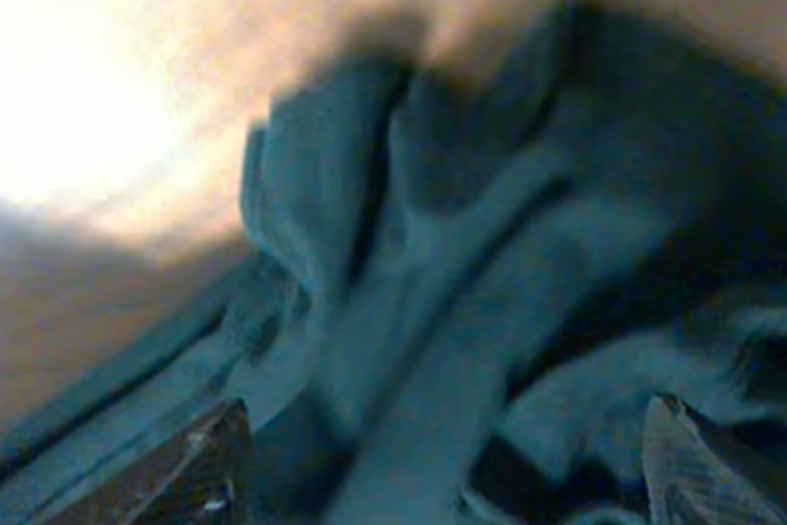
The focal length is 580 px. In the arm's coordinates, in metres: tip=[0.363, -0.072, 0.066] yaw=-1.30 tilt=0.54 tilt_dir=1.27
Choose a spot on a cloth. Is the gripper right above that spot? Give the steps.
Cloth: pixel (597, 237)
Going straight down, the gripper lands at: (569, 319)
Error right in the image ≈ 0.007 m
Error up in the image ≈ 0.024 m
Image right, in the arm's axes = (cos(yaw), sin(yaw)) = (cos(-1.30), sin(-1.30)) = (0.267, -0.964)
Image up, in the arm's axes = (-sin(yaw), cos(yaw)) = (0.964, 0.267)
Move = error right × image right + error up × image up = 0.007 × (0.267, -0.964) + 0.024 × (0.964, 0.267) = (0.025, 0.000) m
Target = tip + move = (0.363, -0.072) + (0.025, 0.000) = (0.388, -0.072) m
Length of the move = √(0.025² + 0.000²) = 0.025 m
Lined up (within 0.02 m)? 0.025 ≥ 0.02, so no
